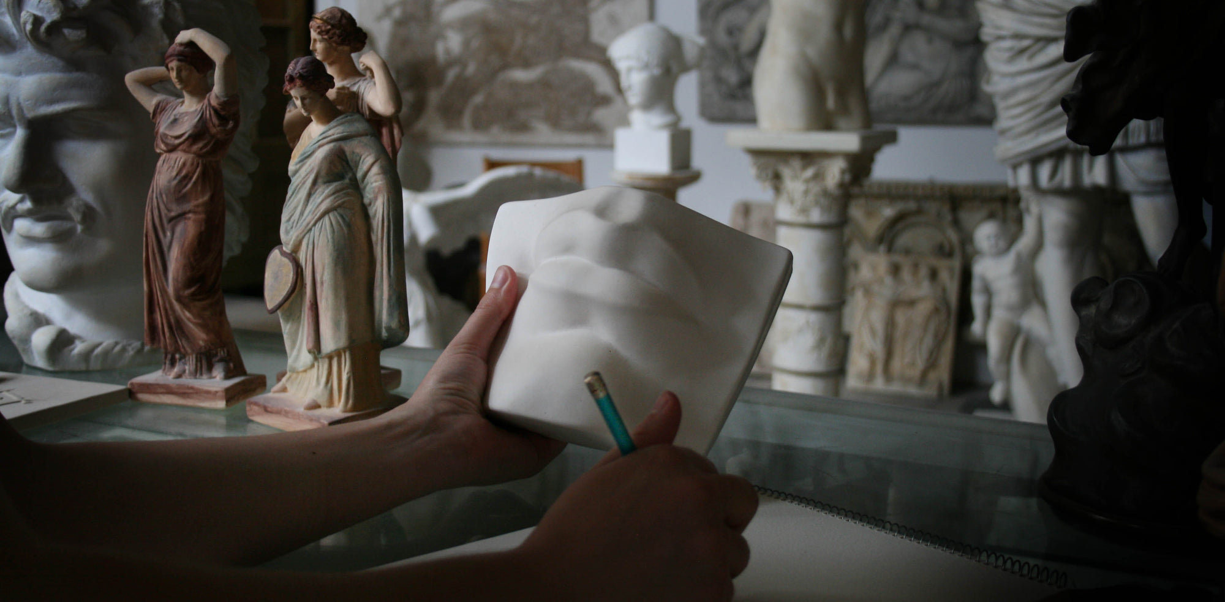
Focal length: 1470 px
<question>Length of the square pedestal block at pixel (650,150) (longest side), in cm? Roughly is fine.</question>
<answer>approx. 14 centimetres</answer>
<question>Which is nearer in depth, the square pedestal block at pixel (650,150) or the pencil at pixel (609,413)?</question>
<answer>the pencil</answer>
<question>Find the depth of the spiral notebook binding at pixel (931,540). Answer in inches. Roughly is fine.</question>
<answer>approx. 45 inches</answer>
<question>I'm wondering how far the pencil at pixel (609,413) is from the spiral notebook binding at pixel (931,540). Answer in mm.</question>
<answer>approx. 341 millimetres</answer>
